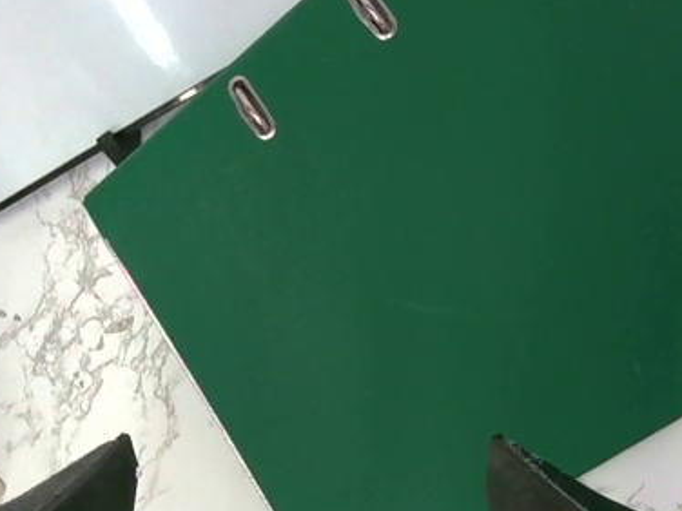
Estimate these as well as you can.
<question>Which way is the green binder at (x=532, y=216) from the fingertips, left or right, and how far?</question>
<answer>It comes to 10.7 cm right.</answer>
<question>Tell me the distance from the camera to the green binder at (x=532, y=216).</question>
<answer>34.1 cm from the camera.</answer>
